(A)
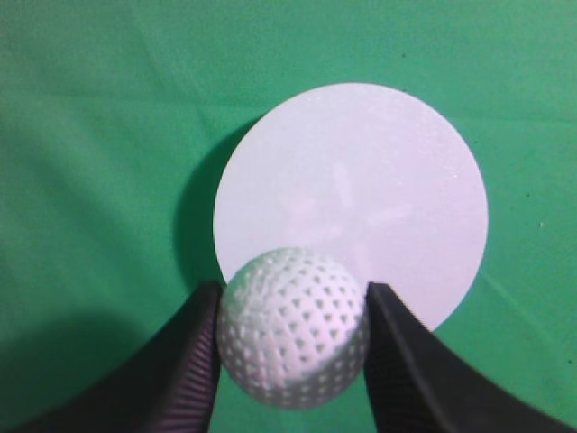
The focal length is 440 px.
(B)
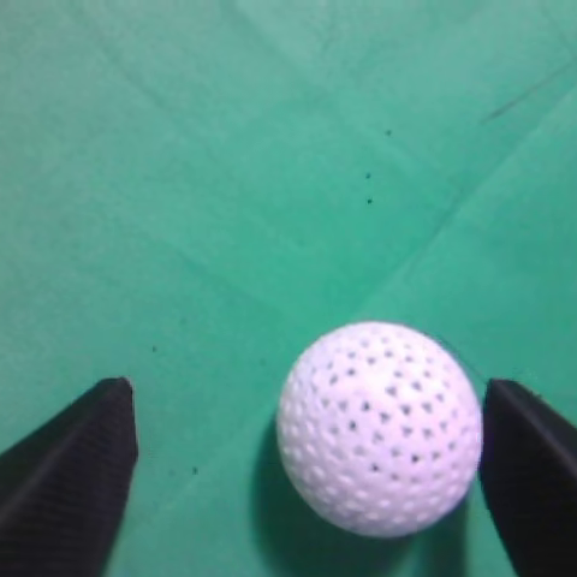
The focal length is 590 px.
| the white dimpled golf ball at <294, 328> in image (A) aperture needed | 1.4 in |
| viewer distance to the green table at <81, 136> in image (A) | 8.1 in |
